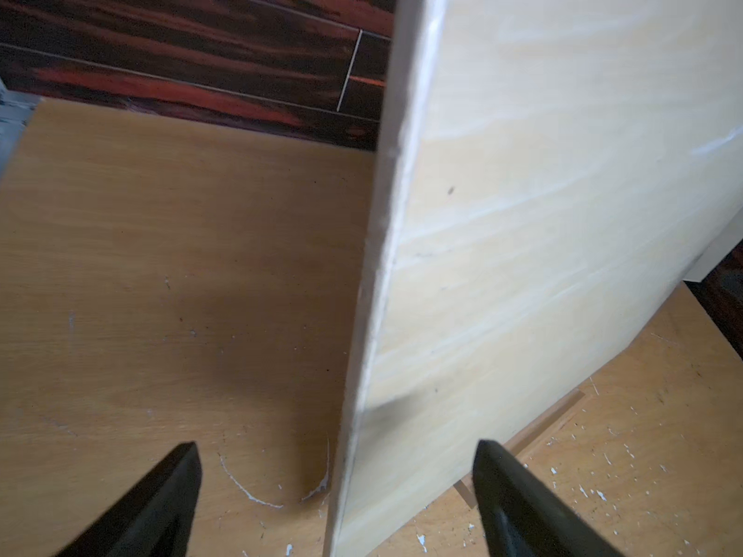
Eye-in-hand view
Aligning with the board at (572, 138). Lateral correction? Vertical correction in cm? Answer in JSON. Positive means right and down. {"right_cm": 6.1, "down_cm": -8.3}
